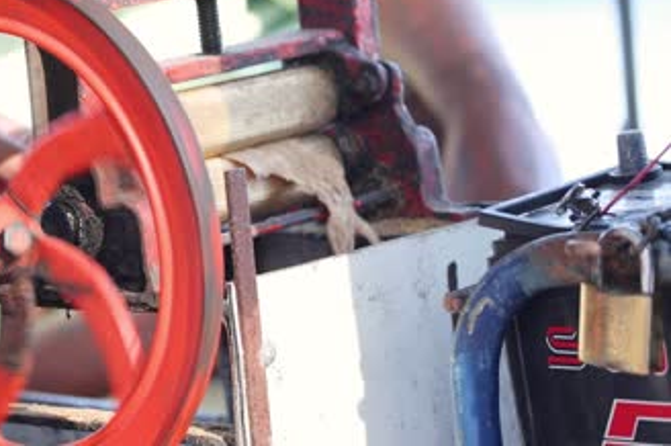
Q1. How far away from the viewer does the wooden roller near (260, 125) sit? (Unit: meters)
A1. 1.84 m from the camera.

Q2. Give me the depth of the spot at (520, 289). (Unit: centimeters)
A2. About 154 cm.

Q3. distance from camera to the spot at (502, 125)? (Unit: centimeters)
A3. The camera is 230 cm from the spot at (502, 125).

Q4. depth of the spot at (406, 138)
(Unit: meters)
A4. Roughly 1.88 m.

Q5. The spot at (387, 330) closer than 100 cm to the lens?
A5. no

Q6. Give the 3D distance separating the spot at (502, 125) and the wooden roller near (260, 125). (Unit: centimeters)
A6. Just about 52 cm.

